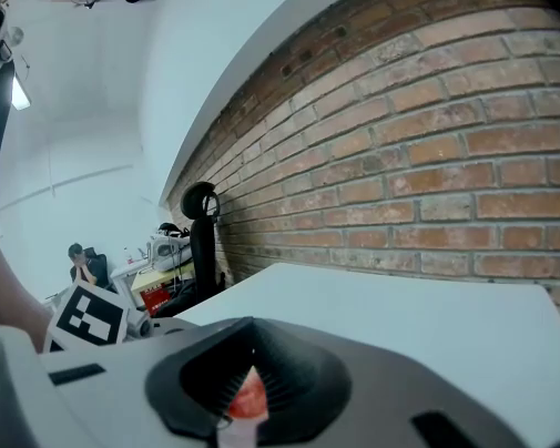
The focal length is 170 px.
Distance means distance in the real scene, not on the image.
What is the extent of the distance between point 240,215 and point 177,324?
0.620m

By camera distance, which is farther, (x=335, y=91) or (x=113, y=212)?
(x=113, y=212)

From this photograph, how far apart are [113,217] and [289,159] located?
2380 millimetres

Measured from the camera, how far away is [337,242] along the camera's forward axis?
1.526 ft

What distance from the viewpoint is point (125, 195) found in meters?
1.684

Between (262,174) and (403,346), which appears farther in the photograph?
(262,174)

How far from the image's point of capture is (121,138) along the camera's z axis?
1.655 metres

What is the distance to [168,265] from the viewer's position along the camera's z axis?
88.2 cm

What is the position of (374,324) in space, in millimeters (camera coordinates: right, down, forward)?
(170, 172, 249)

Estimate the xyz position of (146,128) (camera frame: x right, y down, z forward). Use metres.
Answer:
(-1.382, -1.066, 1.353)

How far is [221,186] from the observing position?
0.833 meters

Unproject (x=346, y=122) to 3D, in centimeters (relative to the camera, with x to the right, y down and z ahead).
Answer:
(16.0, -24.0, 36.1)

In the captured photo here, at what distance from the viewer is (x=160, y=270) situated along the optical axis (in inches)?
34.20

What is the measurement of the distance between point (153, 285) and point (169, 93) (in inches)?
45.69

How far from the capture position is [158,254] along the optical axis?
0.860m

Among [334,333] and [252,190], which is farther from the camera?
[252,190]

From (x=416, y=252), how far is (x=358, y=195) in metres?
0.186

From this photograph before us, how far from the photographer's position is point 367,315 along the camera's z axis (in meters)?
0.275

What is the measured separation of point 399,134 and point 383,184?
111 mm

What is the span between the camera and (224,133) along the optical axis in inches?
27.15

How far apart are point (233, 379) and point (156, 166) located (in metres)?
1.802

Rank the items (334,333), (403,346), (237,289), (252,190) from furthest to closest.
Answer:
(252,190)
(237,289)
(334,333)
(403,346)

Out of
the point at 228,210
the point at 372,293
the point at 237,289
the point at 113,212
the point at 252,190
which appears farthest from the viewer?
the point at 113,212
